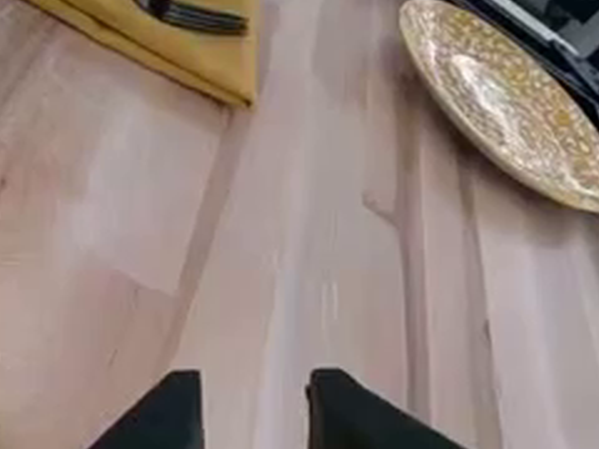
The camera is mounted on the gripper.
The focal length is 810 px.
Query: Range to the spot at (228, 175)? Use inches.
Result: 15.1 inches
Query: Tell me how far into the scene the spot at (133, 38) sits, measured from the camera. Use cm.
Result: 39.8 centimeters
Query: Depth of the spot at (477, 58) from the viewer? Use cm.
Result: 67.7 centimeters
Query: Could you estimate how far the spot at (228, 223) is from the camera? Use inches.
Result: 14.2 inches
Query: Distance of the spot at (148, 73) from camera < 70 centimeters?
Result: yes
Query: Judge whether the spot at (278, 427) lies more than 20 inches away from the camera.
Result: no
